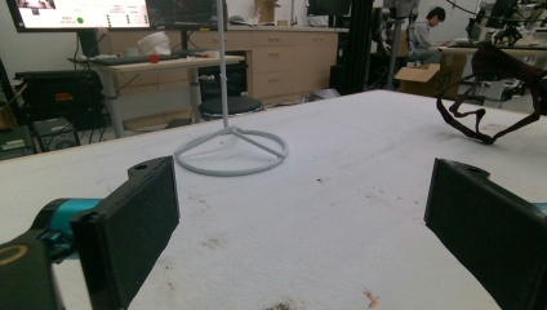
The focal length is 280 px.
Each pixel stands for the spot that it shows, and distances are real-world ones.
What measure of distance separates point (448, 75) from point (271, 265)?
2.567 m

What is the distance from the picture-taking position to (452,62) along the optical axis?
2163 millimetres

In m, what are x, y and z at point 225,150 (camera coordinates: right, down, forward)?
(-0.061, -0.006, 0.355)

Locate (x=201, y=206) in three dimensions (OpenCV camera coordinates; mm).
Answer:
(-62, 44, 243)

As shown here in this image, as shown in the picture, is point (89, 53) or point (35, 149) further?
point (89, 53)

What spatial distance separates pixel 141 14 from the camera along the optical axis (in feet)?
5.193

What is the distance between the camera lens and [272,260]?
0.605 feet

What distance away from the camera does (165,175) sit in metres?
0.086

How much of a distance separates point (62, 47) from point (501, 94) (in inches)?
137.16

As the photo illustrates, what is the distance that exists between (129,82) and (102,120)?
577 millimetres

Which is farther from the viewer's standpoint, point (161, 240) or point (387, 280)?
point (387, 280)

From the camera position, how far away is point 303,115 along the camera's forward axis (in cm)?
50.5

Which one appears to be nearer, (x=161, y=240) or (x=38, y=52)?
(x=161, y=240)

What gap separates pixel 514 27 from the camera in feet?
6.001

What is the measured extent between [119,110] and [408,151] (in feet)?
5.791

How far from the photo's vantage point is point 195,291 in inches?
6.38

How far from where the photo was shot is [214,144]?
37.7cm
